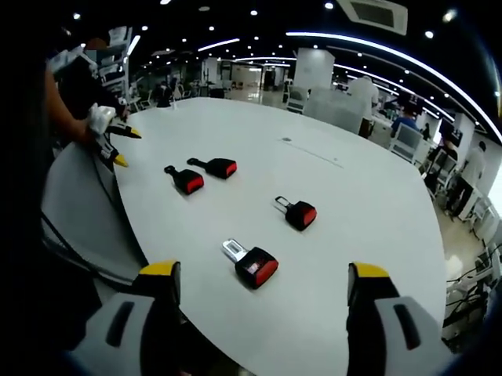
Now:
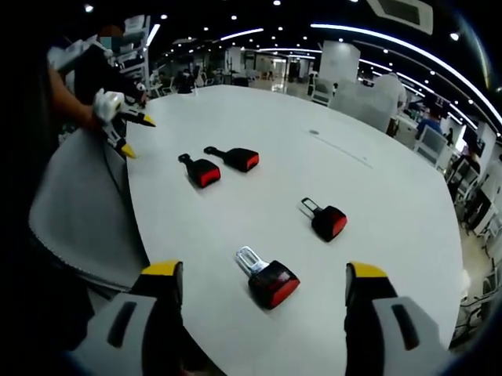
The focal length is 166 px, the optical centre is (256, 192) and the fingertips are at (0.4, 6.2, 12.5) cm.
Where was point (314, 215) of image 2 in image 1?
[287, 210]
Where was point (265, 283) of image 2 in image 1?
[249, 267]
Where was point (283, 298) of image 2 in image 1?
[266, 279]
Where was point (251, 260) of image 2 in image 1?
[235, 249]
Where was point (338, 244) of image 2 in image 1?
[310, 233]
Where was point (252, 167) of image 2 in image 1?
[231, 174]
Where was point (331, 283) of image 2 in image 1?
[307, 264]
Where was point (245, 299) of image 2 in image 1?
[232, 282]
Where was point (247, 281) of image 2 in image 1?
[233, 266]
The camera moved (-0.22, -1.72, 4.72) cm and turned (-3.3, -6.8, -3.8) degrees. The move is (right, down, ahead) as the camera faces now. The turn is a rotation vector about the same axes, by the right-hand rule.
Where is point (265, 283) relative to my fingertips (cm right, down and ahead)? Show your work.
Same point in image 1: (249, 267)
Lens distortion: too large to triangulate
Depth ≈ 16.9 cm
Right of the camera ≈ 1.0 cm
Down from the camera ≈ 10.5 cm
From the fingertips = (right, down, depth) - fingertips = (1.0, 10.5, 16.9) - (0.4, 6.2, 12.5) = (0.6, 4.3, 4.4) cm
Is that point where the fingertips would close? no
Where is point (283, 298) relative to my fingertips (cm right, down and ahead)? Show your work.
Same point in image 1: (266, 279)
Lens distortion: too large to triangulate
Depth ≈ 16.7 cm
Right of the camera ≈ 3.2 cm
Down from the camera ≈ 12.8 cm
From the fingertips = (right, down, depth) - fingertips = (3.2, 12.8, 16.7) - (0.4, 6.2, 12.5) = (2.8, 6.6, 4.2) cm
Is that point where the fingertips would close? no
